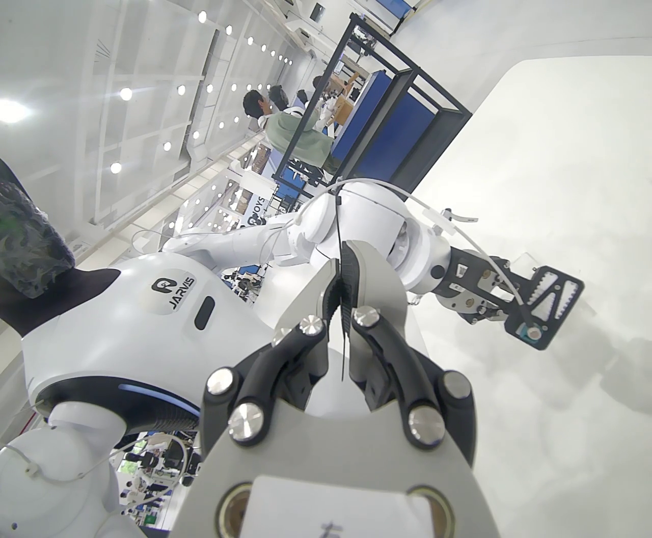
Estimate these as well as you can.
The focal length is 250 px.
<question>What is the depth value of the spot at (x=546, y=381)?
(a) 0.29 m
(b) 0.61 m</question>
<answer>(a)</answer>
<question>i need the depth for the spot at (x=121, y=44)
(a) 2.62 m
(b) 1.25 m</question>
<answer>(a)</answer>
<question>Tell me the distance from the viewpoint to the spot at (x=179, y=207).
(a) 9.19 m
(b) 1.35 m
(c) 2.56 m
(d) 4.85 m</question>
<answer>(d)</answer>
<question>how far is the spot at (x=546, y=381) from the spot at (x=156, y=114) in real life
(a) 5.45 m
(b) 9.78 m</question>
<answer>(a)</answer>
